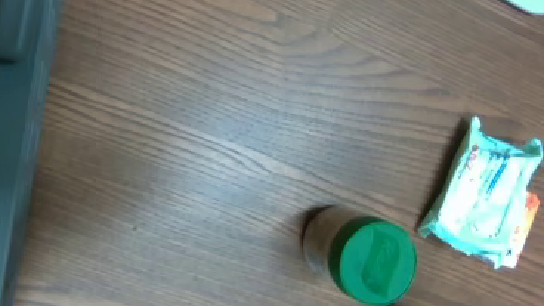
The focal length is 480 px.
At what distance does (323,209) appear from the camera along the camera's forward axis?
0.45 metres

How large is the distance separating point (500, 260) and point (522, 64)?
200mm

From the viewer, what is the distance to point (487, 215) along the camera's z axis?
1.495ft

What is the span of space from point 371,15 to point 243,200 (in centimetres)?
21.0

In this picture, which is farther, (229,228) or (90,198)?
(229,228)

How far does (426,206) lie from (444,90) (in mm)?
114

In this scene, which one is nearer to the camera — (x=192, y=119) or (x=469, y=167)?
(x=192, y=119)

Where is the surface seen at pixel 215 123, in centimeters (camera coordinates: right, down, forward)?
(-5.0, -2.6, 41.8)

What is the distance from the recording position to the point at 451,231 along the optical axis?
456 mm

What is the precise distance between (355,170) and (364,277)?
0.386 ft

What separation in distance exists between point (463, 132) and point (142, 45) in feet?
1.04

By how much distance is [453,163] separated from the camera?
0.47 m

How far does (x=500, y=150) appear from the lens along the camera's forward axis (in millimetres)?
462

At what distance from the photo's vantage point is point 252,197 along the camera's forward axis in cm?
42.9

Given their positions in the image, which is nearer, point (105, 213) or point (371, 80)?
point (105, 213)

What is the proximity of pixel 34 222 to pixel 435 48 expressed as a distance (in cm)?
39.7

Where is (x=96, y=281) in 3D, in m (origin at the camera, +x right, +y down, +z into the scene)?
(-0.148, 0.108, 0.393)

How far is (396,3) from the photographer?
1.521ft

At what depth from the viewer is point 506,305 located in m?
0.51

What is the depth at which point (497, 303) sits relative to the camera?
504mm

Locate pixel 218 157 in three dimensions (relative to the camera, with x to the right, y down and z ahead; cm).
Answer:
(-4.8, 0.4, 41.9)
